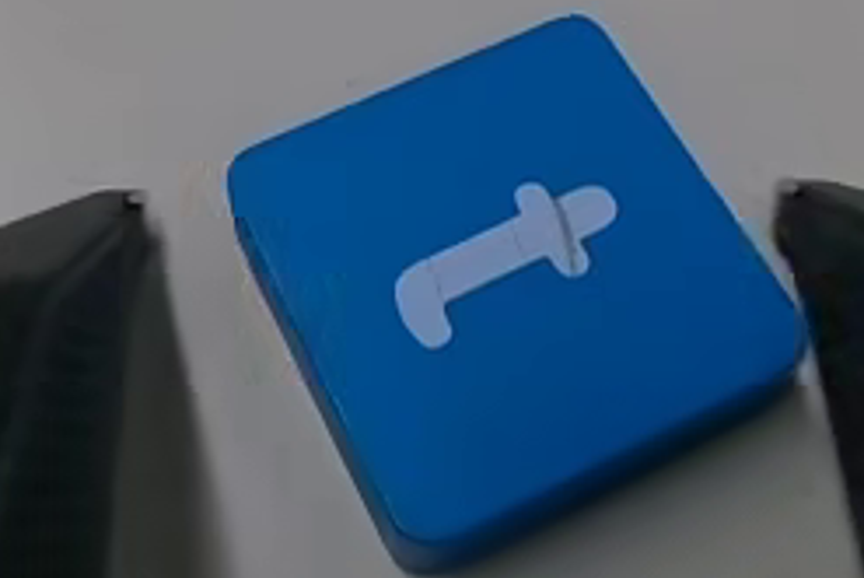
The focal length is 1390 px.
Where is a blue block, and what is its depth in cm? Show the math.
Location: (512, 278)
Opposite edges: (305, 380), (711, 183)
Size in the image = √((711 − 305)² + (380 − 183)²) = 451 px
Physical size ≈ 3.3 cm
Depth = focal length × physical size ÷ size in the image = 1390 × 3.3 ÷ 451 = 10.2 cm
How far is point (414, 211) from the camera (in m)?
0.10
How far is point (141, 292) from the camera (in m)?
0.11
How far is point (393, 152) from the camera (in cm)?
10.5
